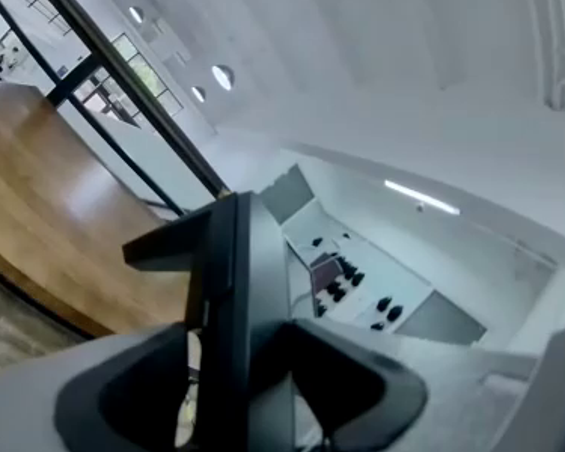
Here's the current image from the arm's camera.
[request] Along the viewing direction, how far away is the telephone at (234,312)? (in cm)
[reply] 9.9 centimetres.
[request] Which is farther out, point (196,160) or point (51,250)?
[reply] Point (196,160).
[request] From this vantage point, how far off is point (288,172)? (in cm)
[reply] 475.5 centimetres.
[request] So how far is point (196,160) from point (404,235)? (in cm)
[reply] 412.9 centimetres.
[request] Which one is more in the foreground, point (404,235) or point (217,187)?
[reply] Point (217,187).
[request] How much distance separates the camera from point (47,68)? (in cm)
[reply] 51.1 centimetres.
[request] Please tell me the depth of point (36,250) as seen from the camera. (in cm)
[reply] 25.7 centimetres.
